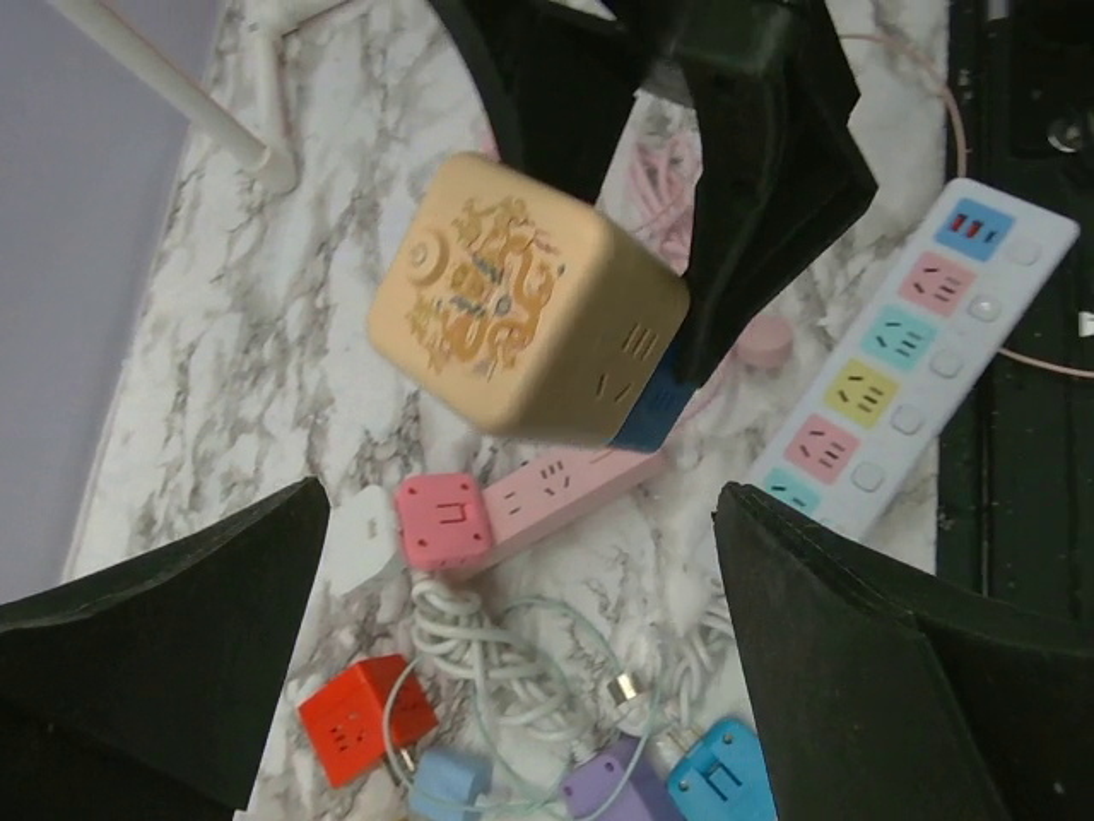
Comparing the pink plug @ x=441, y=512 and the beige square plug @ x=518, y=303, the more distant object is the pink plug.
The real width of the pink plug @ x=441, y=512 is roughly 56 millimetres.
Along the camera's viewing axis, the pink power strip @ x=568, y=483 is 444 millimetres out.
The real width of the beige square plug @ x=518, y=303 is roughly 73 millimetres.
